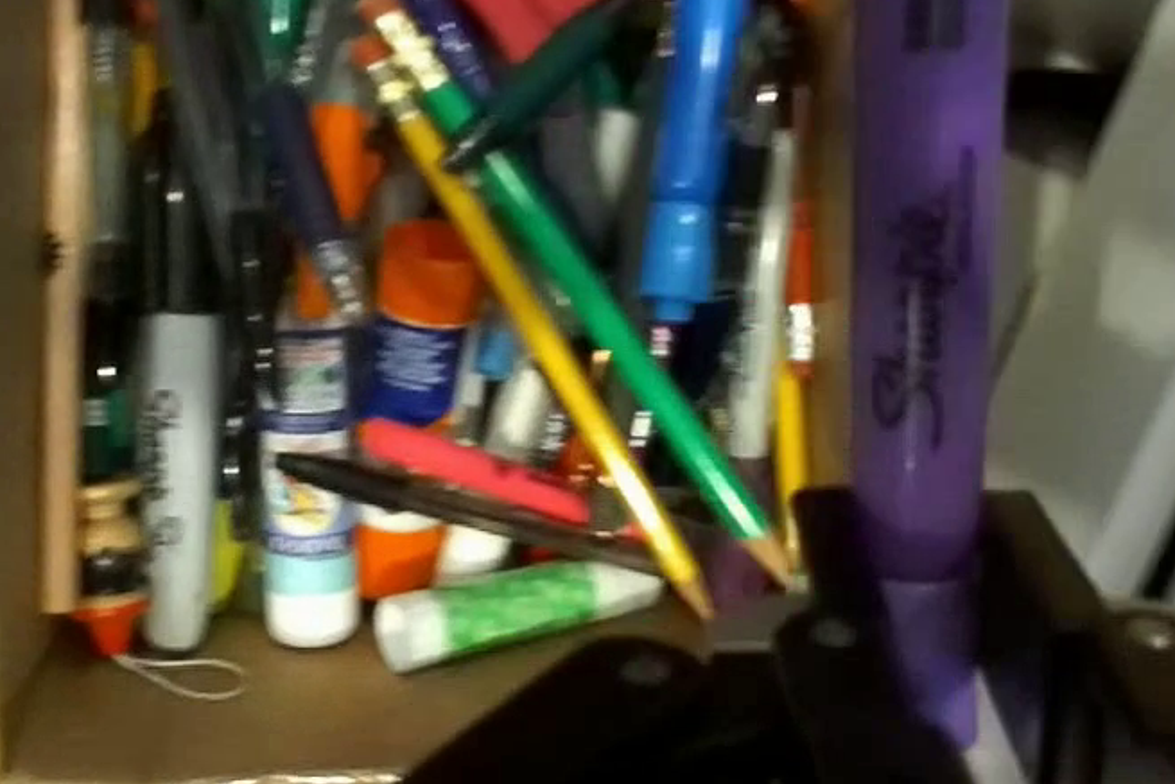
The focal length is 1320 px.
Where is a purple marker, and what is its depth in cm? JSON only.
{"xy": [931, 182], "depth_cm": 14.5}
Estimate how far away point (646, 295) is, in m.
0.32
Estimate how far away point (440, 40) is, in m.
0.30
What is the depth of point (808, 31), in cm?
32.1
